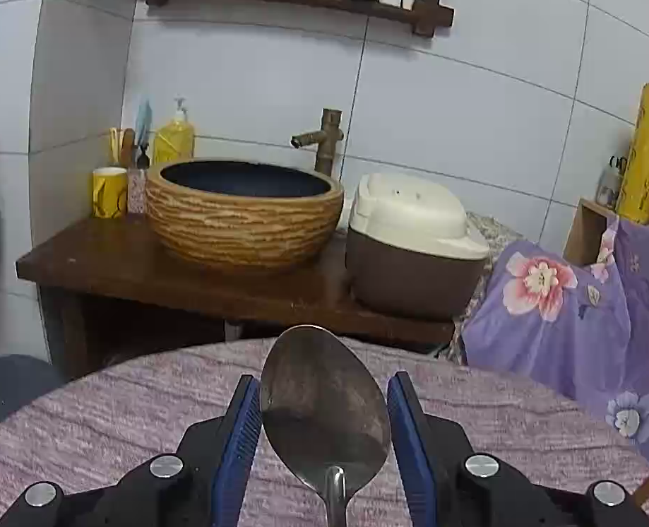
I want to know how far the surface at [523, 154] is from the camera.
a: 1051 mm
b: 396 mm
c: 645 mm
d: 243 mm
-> a
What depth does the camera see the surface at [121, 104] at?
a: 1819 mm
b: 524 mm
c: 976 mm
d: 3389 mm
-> c
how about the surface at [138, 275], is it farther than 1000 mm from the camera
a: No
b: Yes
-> a
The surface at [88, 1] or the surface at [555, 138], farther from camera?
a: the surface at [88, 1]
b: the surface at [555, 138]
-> b
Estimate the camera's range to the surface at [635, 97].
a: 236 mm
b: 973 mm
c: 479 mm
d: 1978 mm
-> b
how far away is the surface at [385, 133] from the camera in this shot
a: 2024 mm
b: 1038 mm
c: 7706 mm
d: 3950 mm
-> b
